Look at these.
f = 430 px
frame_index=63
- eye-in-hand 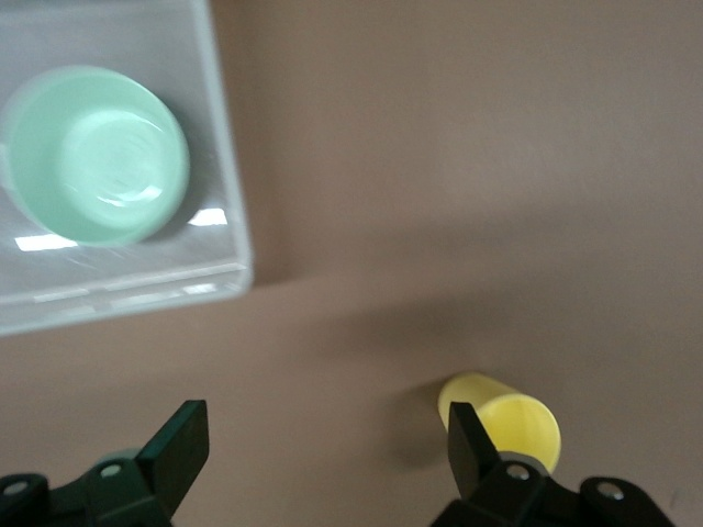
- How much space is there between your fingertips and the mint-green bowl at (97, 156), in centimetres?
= 29.8
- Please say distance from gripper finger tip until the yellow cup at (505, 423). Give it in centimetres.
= 24.5
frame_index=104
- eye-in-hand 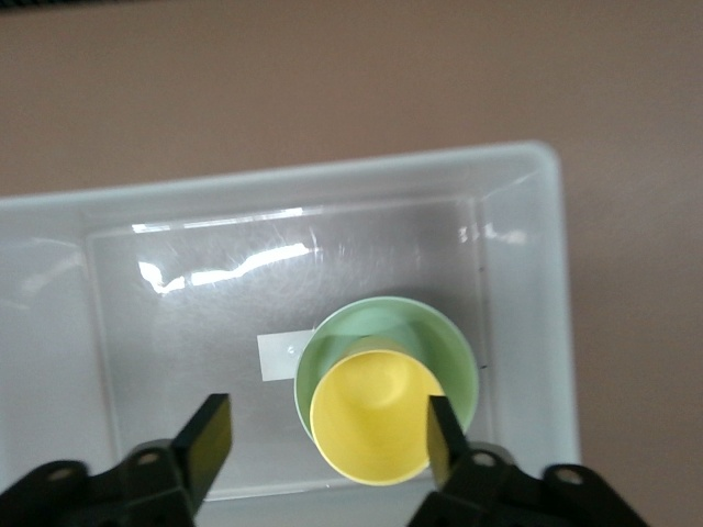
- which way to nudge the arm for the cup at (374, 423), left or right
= right
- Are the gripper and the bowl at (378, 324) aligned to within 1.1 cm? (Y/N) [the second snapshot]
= N
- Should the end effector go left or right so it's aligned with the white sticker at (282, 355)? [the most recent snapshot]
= left
